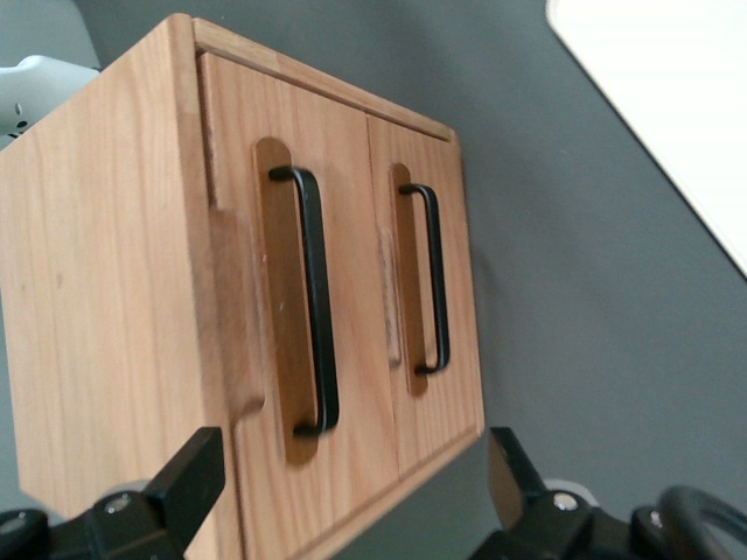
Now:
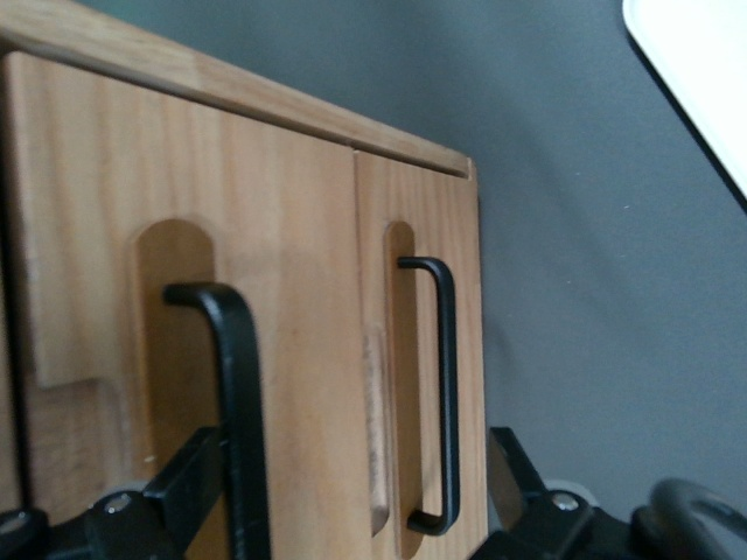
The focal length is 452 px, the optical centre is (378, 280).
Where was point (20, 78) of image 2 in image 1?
[208, 64]
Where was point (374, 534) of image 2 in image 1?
[391, 370]
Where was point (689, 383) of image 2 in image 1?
[618, 276]
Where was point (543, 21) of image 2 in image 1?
[500, 27]
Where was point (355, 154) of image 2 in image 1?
[367, 117]
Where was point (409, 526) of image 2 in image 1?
[416, 373]
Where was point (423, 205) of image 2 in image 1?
[415, 156]
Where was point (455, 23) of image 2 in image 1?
[439, 33]
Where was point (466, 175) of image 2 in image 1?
[449, 140]
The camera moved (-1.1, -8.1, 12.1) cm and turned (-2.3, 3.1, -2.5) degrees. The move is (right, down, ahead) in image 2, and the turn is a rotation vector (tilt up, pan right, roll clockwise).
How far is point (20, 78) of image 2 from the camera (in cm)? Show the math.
In image 1: (208, 64)
Lens distortion: small
Corrected for the turn = (208, 64) rotated by (2.3, -3.1, 2.5) degrees = (186, 28)
Parallax in x = 186 - 20 = 166 px
Pixels from centre = 186 - 378 = -192 px
Depth = (focal length * move right - pixels from centre * move ahead) / parallax = (452 * (-1.1) - (-192) * 12.1) / 166 = (-497.2 - (-2323.2)) / 166 = 1826 / 166 = 11.0 cm
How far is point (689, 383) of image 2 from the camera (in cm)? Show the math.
In image 1: (618, 276)
Lens distortion: small
Corrected for the turn = (618, 276) rotated by (2.3, -3.1, 2.5) degrees = (588, 268)
Parallax in y = 268 - 383 = -115 px
Pixels from centre = 268 - 280 = -12 px
Depth = (focal length * move down - pixels from centre * move ahead) / parallax = (452 * (-8.1) - (-12) * 12.1) / (-115) = (-3661.2 - (-145.2)) / (-115) = -3516 / (-115) = 30.6 cm
